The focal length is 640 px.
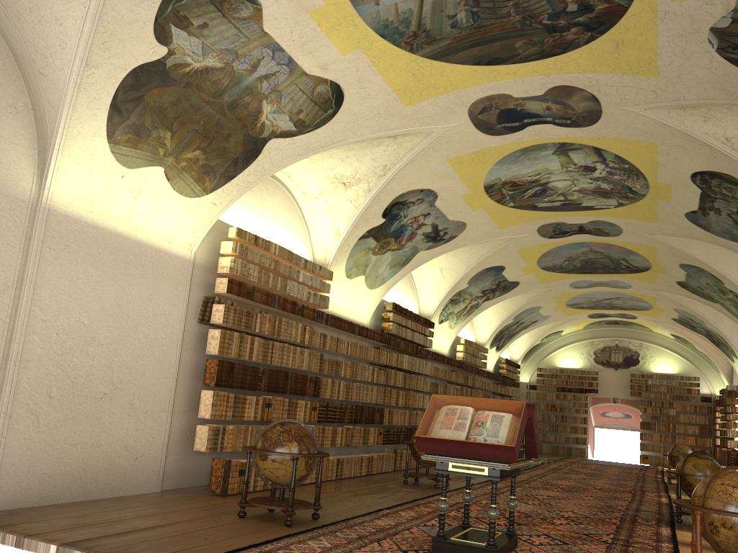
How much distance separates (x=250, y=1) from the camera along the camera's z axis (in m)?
8.58

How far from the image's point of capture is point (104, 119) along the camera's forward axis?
29.4 ft

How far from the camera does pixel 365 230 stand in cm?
1565

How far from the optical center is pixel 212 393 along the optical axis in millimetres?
11319

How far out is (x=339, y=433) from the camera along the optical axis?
15668 millimetres

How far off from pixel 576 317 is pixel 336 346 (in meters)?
21.3

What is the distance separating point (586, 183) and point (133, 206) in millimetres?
10485

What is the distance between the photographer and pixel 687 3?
8.08 meters

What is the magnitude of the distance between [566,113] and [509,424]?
22.4 ft

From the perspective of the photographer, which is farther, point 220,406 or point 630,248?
point 630,248

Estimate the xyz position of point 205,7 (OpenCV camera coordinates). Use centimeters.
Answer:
(-216, -372, 842)

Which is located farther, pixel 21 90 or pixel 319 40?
pixel 319 40

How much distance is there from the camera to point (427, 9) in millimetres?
9243

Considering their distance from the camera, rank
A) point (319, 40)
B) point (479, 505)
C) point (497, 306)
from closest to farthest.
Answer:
point (319, 40) < point (479, 505) < point (497, 306)

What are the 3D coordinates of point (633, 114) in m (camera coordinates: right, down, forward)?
(4.76, -3.14, 11.48)

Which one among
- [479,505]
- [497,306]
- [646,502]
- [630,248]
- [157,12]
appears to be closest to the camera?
[157,12]

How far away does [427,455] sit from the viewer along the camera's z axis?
8020 millimetres

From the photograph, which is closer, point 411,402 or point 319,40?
point 319,40

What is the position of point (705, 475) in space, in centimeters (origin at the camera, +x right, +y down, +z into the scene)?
(668, 370, 1269)

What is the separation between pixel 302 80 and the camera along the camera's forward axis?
1031 cm

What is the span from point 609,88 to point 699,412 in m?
27.9

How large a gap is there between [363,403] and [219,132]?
33.6 feet

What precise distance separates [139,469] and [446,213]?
9.92m
